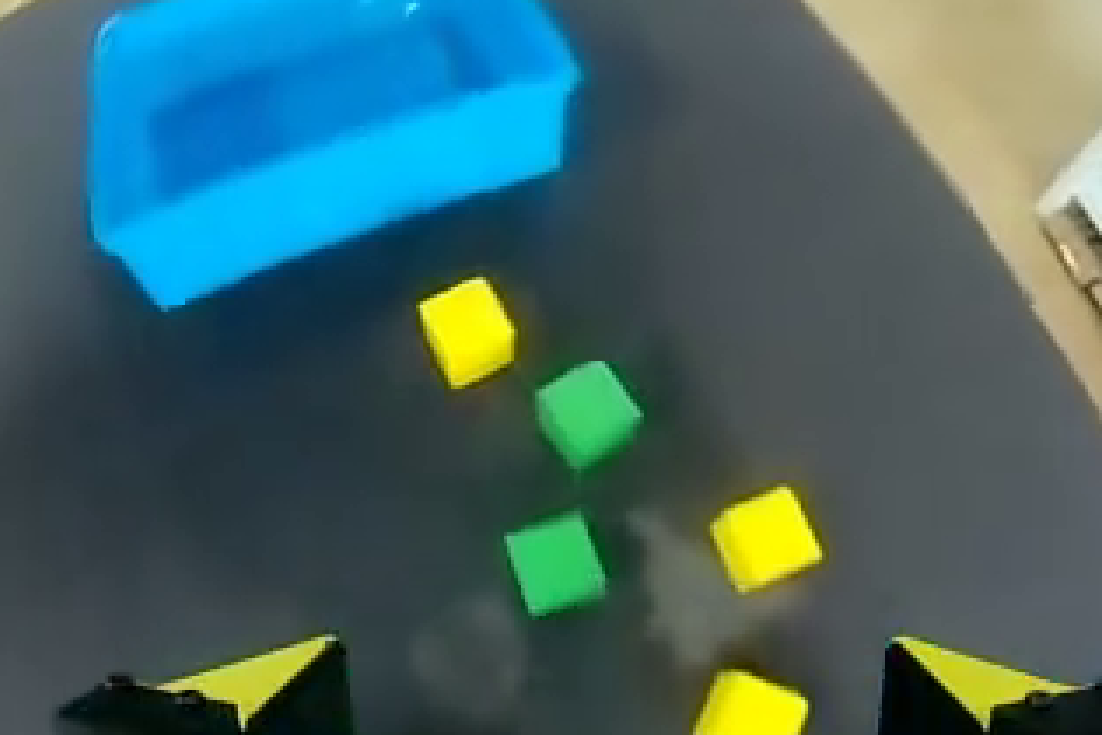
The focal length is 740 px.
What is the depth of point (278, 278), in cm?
32.1
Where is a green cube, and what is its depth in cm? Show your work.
Position in the image: (557, 565)
Edge pixels: (542, 521), (571, 607)
Span in pixels = sqrt((571 - 542)**2 + (607 - 521)**2) = 91 px
True span ~ 3.3 cm
Distance = focal length * true span / span in pixels = 740 * 3.3 / 91 = 26.8 cm
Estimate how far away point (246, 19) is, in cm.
33.8
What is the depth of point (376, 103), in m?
0.369
